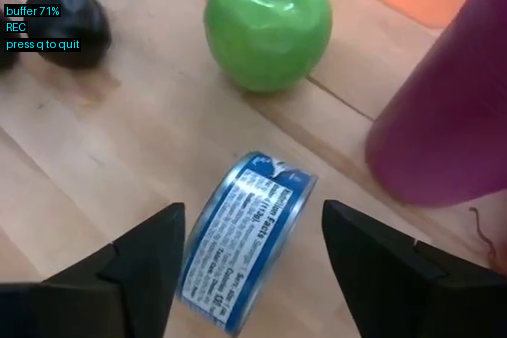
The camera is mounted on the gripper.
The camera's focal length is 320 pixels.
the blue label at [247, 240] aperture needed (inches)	1.3
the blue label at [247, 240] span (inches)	2.9
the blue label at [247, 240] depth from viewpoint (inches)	4.7
